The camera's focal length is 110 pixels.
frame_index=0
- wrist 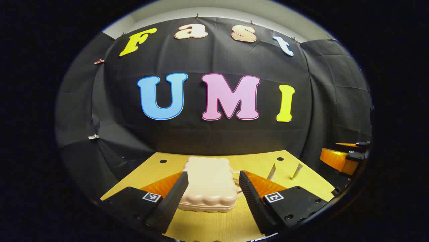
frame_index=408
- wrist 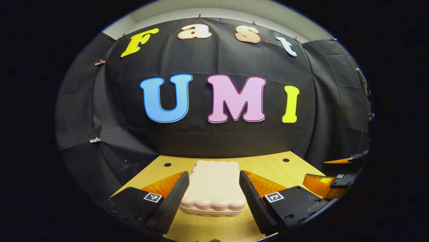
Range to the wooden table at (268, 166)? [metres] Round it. ~0.64 metres
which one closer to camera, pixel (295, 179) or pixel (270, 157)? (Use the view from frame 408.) pixel (295, 179)
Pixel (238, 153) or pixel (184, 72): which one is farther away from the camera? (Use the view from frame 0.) pixel (238, 153)
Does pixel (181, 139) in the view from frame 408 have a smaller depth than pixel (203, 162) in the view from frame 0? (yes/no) no
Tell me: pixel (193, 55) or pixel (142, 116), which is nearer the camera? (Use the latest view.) pixel (193, 55)
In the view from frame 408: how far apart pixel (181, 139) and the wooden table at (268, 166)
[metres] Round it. ~0.64 metres
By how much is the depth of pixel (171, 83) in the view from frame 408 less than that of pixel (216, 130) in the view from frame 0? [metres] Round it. 0.14 metres
